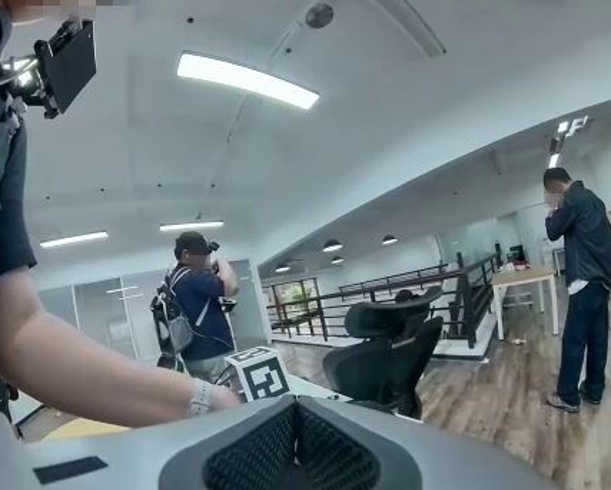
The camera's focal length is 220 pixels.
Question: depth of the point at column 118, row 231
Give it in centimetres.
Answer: Looking through the camera, the point at column 118, row 231 is about 375.6 centimetres away.

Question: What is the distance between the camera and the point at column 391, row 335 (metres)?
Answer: The z-distance from the camera to the point at column 391, row 335 is 0.628 metres.

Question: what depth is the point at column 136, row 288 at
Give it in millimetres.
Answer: The camera sees the point at column 136, row 288 at a depth of 3682 millimetres.

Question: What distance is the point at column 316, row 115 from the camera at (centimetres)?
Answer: Seen from the camera, the point at column 316, row 115 lies at a depth of 308.1 centimetres.

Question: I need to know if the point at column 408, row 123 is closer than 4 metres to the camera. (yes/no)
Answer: Yes

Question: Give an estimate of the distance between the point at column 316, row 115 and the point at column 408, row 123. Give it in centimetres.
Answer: The distance from the point at column 316, row 115 to the point at column 408, row 123 is 132.0 centimetres.

